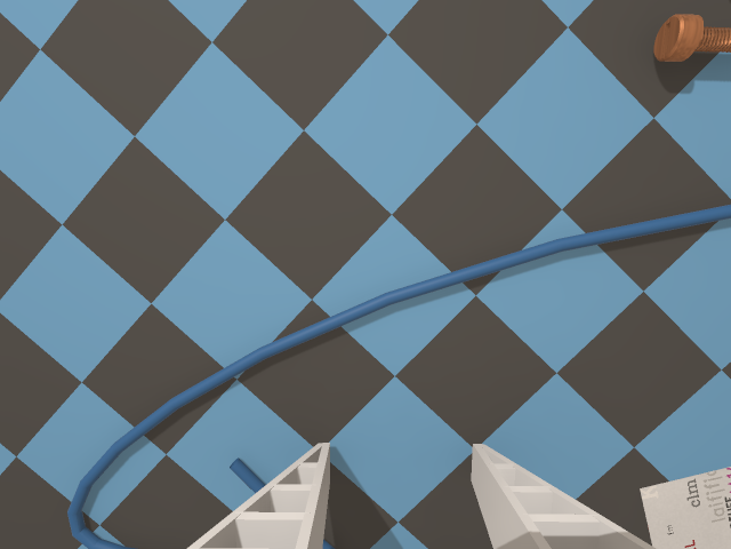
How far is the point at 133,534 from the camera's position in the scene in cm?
12.0

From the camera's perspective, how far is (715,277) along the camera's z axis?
0.349 ft

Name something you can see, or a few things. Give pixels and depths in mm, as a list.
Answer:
- bolt (689, 38): 90 mm

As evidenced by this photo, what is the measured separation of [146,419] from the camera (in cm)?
11.2

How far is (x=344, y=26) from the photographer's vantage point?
100 mm

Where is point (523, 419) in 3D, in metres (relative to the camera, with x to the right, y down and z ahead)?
(0.044, 0.040, 0.112)

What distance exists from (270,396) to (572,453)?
0.086 meters

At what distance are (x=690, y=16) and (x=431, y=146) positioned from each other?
0.204 ft

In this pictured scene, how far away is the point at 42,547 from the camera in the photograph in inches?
4.77

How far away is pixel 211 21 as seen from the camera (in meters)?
0.101

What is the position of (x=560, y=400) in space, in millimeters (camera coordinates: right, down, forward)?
(53, 35, 112)

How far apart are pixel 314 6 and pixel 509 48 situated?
0.161 feet

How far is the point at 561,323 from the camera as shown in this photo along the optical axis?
10.9cm

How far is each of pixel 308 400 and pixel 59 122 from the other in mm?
98

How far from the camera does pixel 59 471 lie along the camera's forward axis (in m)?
0.118
